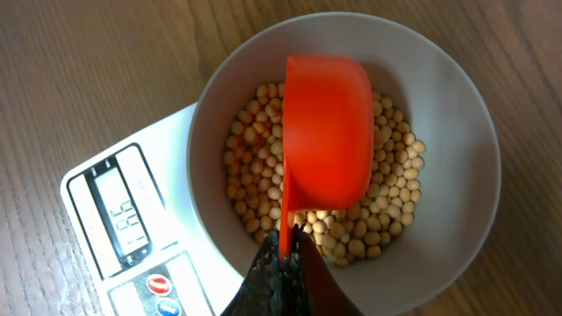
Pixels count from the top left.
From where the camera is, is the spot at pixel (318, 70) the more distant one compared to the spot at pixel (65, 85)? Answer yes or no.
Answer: No
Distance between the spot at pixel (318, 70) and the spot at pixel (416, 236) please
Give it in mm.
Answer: 88 mm
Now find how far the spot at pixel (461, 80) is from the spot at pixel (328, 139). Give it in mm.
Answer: 62 mm
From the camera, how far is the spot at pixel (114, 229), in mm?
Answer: 171 mm
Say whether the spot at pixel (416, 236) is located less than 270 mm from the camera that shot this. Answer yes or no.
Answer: Yes
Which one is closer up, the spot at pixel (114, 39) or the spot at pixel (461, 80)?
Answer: The spot at pixel (461, 80)
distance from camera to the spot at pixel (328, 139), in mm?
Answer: 94 mm
